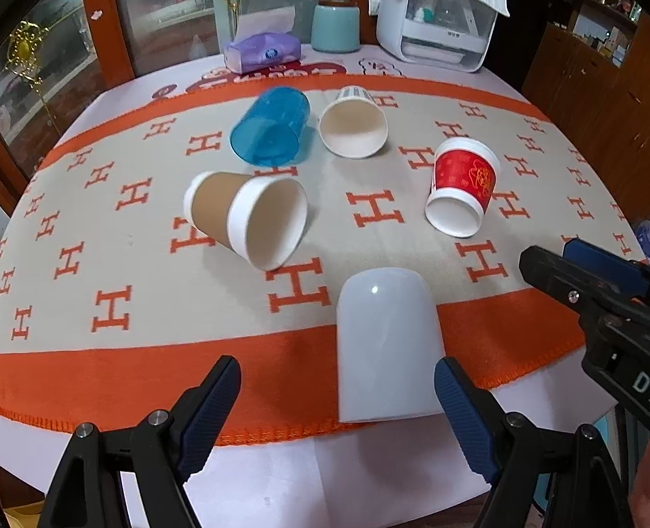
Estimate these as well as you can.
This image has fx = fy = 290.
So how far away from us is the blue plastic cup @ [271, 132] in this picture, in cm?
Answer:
26
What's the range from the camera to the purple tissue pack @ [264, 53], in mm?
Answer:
433
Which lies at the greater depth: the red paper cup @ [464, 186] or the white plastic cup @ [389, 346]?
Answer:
red paper cup
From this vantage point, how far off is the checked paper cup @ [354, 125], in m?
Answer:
0.28
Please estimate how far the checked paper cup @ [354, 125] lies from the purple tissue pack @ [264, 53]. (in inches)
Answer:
13
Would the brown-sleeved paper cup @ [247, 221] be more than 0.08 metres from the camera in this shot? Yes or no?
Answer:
Yes
